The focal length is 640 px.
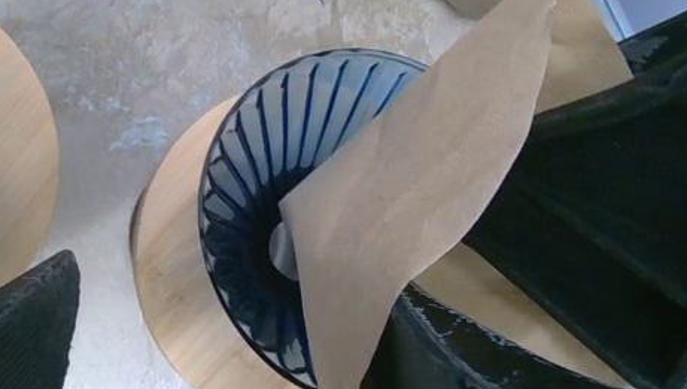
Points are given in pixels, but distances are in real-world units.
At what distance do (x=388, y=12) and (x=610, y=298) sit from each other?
311mm

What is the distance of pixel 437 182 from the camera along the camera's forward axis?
0.138 m

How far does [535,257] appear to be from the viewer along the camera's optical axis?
0.483 ft

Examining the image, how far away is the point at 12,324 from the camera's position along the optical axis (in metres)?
0.095

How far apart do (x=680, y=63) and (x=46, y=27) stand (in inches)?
11.85

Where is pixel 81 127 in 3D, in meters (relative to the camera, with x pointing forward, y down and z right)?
(0.324, -0.035, -0.140)

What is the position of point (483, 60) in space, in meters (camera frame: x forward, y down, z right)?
(0.145, -0.030, 0.030)

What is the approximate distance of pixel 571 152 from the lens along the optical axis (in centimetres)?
13.3

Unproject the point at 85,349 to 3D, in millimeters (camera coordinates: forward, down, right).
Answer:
(322, 81, -134)

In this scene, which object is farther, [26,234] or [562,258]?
[26,234]

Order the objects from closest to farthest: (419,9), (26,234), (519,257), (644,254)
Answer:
(644,254) < (519,257) < (26,234) < (419,9)

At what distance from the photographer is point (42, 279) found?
0.112 meters

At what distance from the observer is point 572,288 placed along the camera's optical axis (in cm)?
14.3

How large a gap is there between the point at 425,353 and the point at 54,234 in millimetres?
277

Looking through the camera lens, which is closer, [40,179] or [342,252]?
[342,252]

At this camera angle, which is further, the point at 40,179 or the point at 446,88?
the point at 40,179

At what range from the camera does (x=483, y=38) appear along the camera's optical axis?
14.7 cm

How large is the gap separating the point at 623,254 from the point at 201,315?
13.1 cm

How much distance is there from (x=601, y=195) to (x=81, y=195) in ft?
0.879

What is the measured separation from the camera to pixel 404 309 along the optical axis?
0.353ft

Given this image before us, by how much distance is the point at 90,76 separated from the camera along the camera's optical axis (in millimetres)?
327

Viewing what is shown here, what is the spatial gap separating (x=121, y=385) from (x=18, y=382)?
0.250 m

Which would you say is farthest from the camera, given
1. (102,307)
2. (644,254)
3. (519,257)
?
(102,307)
